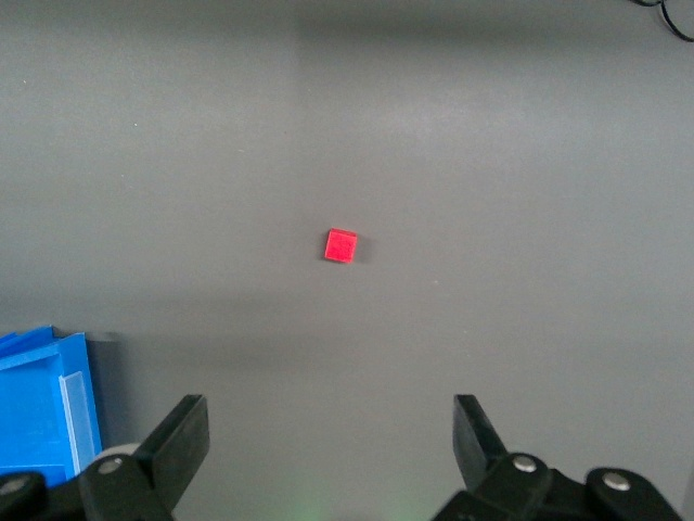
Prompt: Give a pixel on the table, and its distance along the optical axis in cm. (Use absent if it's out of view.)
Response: [331, 440], 65.2 cm

